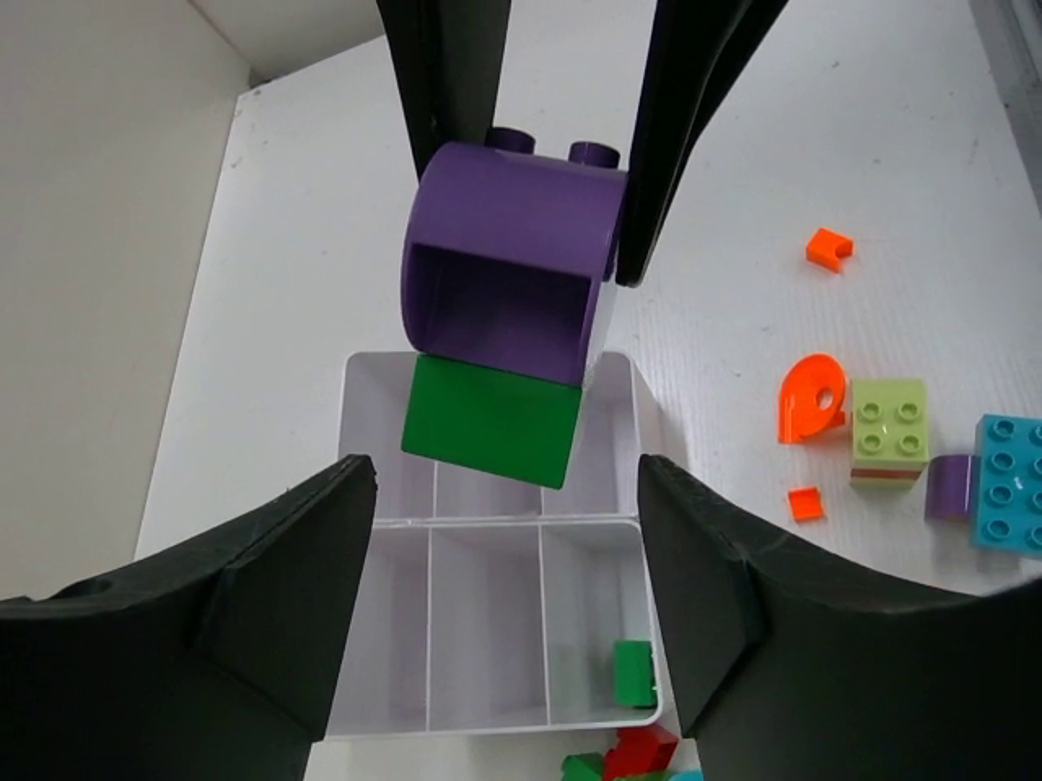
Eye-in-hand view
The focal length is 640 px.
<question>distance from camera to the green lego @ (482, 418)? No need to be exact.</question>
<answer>12 cm or so.</answer>
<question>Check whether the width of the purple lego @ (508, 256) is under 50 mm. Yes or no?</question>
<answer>yes</answer>
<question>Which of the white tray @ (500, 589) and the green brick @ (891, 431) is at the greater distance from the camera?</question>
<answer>The white tray is further.</answer>
